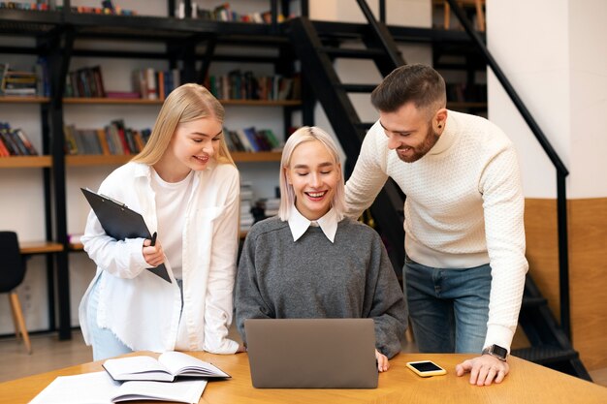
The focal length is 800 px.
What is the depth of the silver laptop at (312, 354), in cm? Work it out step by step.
Edges: (247, 353), (375, 353)
Physical span parallel to the image plane ≈ 31.2 cm
Span in the image = 375 − 247 = 128 px
Depth = focal length × physical span ÷ span in the image = 800 × 31.2 ÷ 128 = 195.0 cm
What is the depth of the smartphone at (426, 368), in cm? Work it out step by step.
Edges: (406, 363), (446, 373)
Physical span parallel to the image plane ≈ 10.8 cm
Span in the image = √((446 − 406)² + (373 − 363)²) = 41 px
Depth = focal length × physical span ÷ span in the image = 800 × 10.8 ÷ 41 = 210.7 cm
